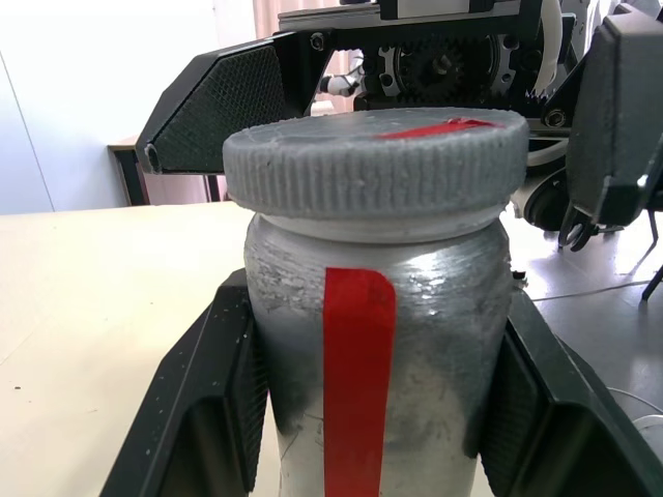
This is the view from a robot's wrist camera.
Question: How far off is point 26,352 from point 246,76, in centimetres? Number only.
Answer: 38.5

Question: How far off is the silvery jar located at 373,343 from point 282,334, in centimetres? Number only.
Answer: 1.5

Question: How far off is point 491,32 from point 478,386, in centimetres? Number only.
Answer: 8.9

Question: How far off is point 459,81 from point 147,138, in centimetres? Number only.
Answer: 9.2

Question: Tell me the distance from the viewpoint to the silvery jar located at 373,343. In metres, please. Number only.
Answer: 0.059

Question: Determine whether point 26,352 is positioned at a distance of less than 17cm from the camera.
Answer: no

